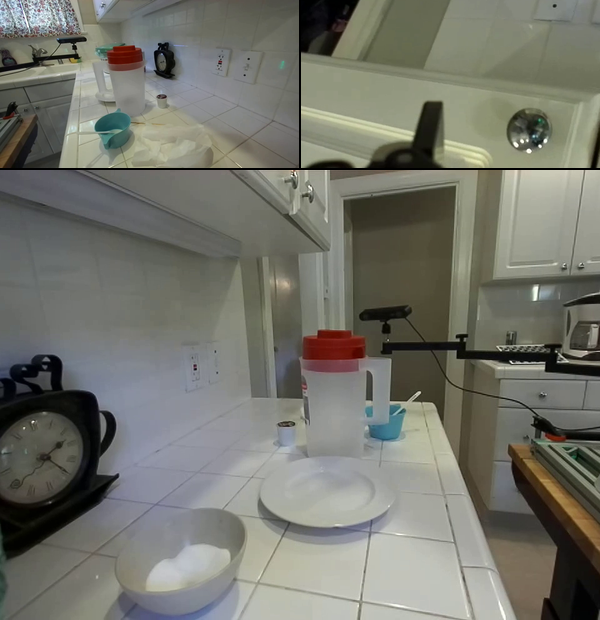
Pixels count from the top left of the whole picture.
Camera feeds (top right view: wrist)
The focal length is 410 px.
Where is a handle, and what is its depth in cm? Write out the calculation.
Pixel: (530, 130)
Edge pixels: (512, 146), (545, 113)
Size in the image = √((545 − 512)² + (146 − 113)²) = 47 px
Actual size ≈ 3.1 cm
Depth = focal length × actual size / size in the image = 410 × 3.1 / 47 = 27.0 cm
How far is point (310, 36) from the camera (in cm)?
235.7
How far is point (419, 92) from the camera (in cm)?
34.8
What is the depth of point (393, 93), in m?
0.360
